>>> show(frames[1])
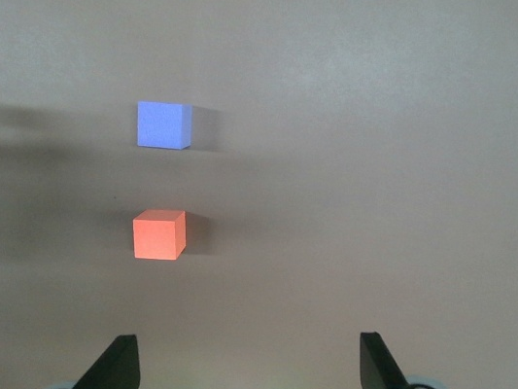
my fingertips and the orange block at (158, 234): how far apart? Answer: 41.1 centimetres
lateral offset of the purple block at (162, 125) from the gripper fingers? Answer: 13.6 centimetres to the left
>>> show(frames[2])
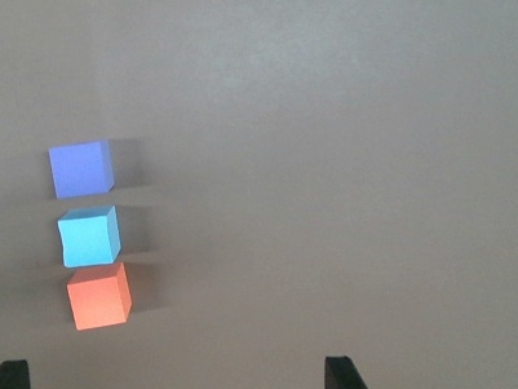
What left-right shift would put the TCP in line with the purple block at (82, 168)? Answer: 13.5 centimetres to the left
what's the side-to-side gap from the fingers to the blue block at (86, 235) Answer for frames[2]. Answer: 13.2 centimetres to the left
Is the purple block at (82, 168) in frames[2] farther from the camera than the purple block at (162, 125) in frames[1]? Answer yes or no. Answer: yes
